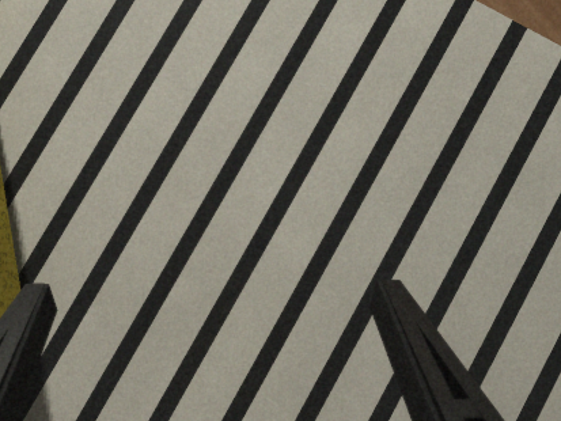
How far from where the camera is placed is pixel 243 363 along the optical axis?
0.150 meters

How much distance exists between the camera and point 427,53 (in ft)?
0.511

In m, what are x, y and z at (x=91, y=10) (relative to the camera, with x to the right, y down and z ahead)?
(-0.068, -0.072, 0.140)

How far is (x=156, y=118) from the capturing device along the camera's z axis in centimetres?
14.4

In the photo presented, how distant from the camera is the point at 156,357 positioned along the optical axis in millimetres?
147

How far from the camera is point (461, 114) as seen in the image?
6.21 inches

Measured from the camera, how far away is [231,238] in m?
0.149

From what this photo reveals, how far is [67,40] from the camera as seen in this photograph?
139 mm

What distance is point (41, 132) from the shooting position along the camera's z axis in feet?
0.457

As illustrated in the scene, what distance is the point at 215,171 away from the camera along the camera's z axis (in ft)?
0.484

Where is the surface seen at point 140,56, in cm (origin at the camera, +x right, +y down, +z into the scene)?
(-5.0, -5.5, 14.3)

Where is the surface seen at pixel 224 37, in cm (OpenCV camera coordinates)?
(-2.0, -6.2, 14.6)
